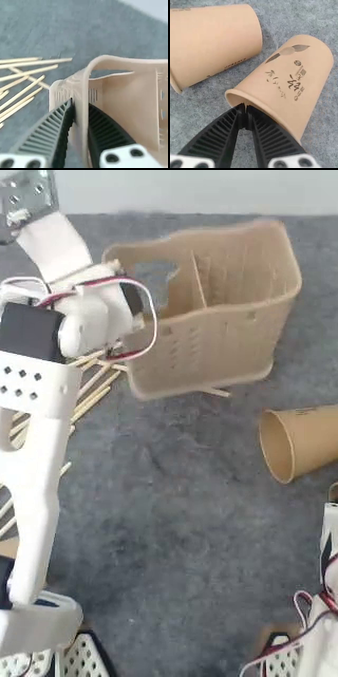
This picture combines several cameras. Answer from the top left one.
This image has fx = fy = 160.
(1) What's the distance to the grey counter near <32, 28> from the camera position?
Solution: About 29.1 cm
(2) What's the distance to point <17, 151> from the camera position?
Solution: About 8.1 cm
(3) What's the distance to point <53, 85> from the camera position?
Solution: About 27.7 cm
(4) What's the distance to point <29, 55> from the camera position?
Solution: About 28.2 cm
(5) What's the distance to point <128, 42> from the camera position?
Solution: About 34.6 cm
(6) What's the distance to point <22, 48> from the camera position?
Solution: About 28.0 cm
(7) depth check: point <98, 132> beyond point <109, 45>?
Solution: No
